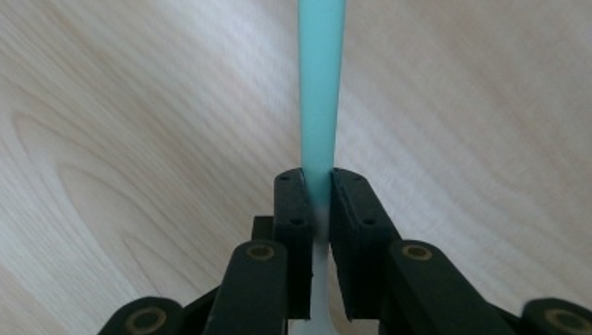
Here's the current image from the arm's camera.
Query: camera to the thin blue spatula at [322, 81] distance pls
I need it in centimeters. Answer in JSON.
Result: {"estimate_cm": 8.3}
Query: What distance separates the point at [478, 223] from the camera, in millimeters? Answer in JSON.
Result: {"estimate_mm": 141}
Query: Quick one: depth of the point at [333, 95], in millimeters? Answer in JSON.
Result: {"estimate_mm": 86}
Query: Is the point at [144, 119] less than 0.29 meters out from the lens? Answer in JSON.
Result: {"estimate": true}
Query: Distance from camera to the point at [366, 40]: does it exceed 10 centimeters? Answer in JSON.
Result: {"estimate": true}
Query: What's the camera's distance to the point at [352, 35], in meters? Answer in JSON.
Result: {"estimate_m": 0.142}
